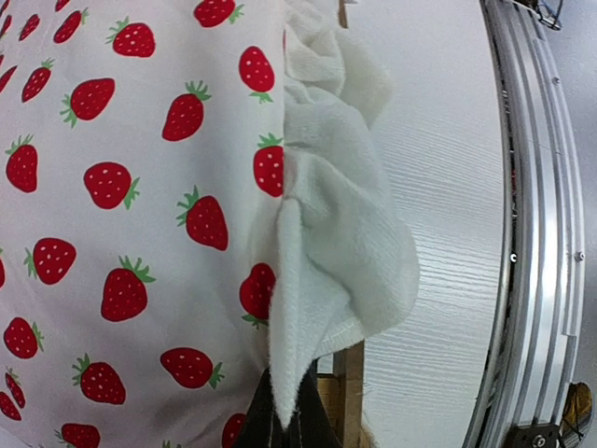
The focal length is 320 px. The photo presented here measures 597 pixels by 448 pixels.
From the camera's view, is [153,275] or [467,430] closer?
[153,275]

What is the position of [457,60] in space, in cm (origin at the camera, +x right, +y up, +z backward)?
(20.6, 19.5, -32.0)

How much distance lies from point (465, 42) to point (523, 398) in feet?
1.38

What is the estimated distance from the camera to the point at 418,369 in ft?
0.79

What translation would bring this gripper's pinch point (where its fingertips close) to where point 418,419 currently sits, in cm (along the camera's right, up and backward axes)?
(11.5, -12.6, -13.5)

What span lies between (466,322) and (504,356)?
57 millimetres

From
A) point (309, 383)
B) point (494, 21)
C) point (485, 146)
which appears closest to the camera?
point (309, 383)

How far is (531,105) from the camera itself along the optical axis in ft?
0.96

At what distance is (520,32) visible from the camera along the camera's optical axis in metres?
0.33

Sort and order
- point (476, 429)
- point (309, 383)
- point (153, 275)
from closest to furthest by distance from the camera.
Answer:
point (309, 383), point (153, 275), point (476, 429)

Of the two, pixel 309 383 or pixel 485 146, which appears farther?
pixel 485 146

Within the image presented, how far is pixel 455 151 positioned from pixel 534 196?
10.3cm

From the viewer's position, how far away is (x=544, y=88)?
300 millimetres

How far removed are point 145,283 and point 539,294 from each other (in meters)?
0.33

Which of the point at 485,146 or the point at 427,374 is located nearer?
the point at 427,374

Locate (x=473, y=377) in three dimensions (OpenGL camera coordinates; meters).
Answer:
(0.170, -0.147, -0.235)

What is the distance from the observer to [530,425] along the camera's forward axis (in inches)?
8.13

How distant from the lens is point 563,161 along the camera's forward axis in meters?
0.27

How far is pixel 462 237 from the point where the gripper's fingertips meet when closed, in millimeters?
241

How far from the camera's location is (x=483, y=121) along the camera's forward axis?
299mm

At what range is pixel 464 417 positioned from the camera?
226mm

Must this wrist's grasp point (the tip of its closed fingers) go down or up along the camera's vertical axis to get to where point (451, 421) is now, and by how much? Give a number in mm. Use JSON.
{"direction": "down", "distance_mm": 134}

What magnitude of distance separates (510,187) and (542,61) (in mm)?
231

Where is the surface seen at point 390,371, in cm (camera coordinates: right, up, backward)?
(8.6, -13.1, -24.0)

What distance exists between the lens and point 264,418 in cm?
6.6

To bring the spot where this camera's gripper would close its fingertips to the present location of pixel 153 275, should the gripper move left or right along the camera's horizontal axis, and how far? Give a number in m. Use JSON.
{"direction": "left", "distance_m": 0.059}

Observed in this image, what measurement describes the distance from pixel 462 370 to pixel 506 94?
12.56 inches
